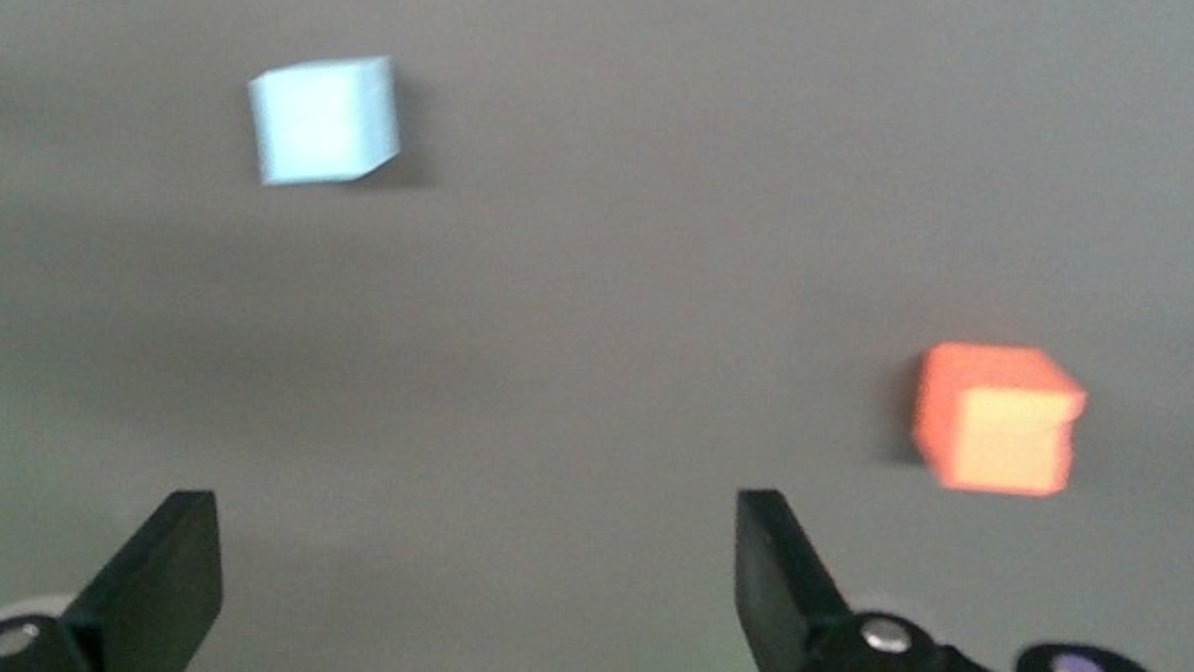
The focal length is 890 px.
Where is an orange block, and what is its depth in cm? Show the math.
Position in the image: (996, 418)
Edges: (912, 411), (1073, 426)
Size in the image = √((1073 - 912)² + (426 - 411)²) = 162 px
Real size ≈ 8.9 cm
Distance from the camera = focal length · real size / size in the image = 890 · 8.9 / 162 = 48.9 cm
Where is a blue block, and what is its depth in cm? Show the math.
Position in the image: (324, 124)
Edges: (319, 62), (331, 182)
Size in the image = √((331 - 319)² + (182 - 62)²) = 121 px
Real size ≈ 6.8 cm
Distance from the camera = focal length · real size / size in the image = 890 · 6.8 / 121 = 50.0 cm
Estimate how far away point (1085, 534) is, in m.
0.564
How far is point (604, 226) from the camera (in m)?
0.552
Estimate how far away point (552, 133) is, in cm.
54.2
